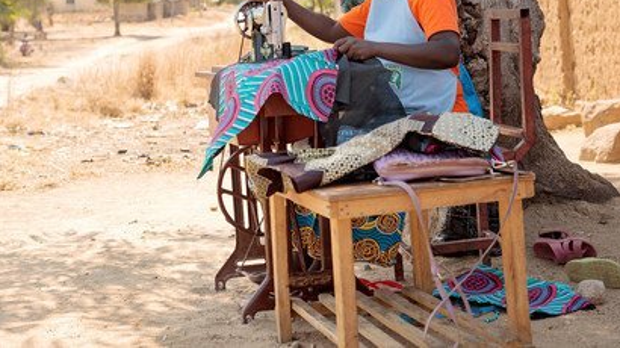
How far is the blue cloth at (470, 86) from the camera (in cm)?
431.6
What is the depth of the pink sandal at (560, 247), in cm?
459.0
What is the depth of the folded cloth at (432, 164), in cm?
314.6
